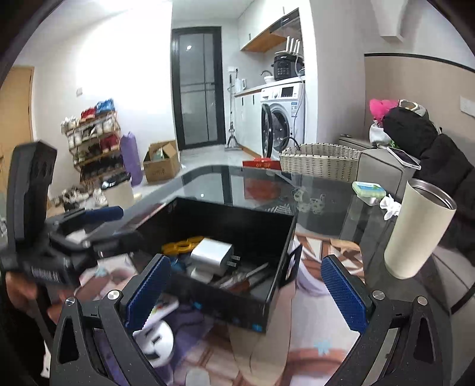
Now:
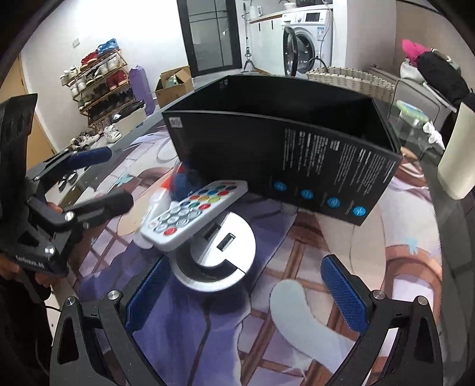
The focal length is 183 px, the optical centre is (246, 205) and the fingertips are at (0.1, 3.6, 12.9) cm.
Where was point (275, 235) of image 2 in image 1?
[193, 339]
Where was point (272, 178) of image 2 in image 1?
[191, 299]
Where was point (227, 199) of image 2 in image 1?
[161, 312]
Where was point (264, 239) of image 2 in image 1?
[186, 340]
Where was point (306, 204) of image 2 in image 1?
[220, 318]
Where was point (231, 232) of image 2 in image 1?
[160, 335]
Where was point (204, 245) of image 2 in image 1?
[144, 339]
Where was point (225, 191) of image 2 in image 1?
[161, 306]
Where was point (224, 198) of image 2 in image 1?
[160, 311]
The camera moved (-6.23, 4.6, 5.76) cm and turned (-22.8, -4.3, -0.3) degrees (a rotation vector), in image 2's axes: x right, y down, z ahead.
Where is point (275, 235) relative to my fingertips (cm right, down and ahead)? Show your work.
In image 1: (193, 339)
Lens distortion: too large to triangulate
Depth by eye ~ 13.3 cm
Right of the camera = (x - centre x) * depth / focal length = (275 - 246) * 13.3 / 183 = 2.1 cm
Down from the camera = (y - centre y) * depth / focal length = (235 - 205) * 13.3 / 183 = 2.2 cm
Offset = (right, down, depth) - fingertips = (2.1, 2.2, 13.3) - (0.1, 3.6, 12.9) = (2.0, -1.4, 0.4) cm
Between the fingers? maybe
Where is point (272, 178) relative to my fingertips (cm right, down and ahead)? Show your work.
In image 1: (191, 299)
Lens distortion: too large to triangulate
Depth by eye ~ 13.4 cm
Right of the camera ~ 2.0 cm
Down from the camera ~ -2.1 cm
Offset = (right, down, depth) - fingertips = (2.0, -2.1, 13.4) - (0.1, 3.6, 12.9) = (1.9, -5.7, 0.5) cm
Between the fingers? no
